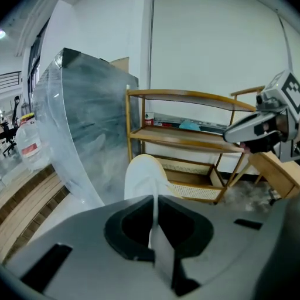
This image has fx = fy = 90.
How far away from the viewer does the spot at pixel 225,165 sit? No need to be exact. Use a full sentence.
The spot at pixel 225,165 is at a depth of 70cm.
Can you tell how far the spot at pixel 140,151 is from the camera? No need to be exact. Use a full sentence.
The depth of the spot at pixel 140,151 is 80cm.
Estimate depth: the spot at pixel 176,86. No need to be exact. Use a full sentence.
From the viewpoint of this photo, the spot at pixel 176,86 is 65cm away.
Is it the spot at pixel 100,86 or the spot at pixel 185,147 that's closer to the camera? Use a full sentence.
Of the spot at pixel 100,86 and the spot at pixel 185,147, the shallower in depth is the spot at pixel 100,86.
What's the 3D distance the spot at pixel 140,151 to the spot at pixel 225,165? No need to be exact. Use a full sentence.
In the real scene, the spot at pixel 140,151 and the spot at pixel 225,165 are separated by 84cm, point to point.
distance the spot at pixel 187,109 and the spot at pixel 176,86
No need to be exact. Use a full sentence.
In the real scene, the spot at pixel 187,109 and the spot at pixel 176,86 are separated by 23cm, point to point.
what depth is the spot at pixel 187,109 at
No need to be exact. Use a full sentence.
From the lens, the spot at pixel 187,109 is about 71cm away.
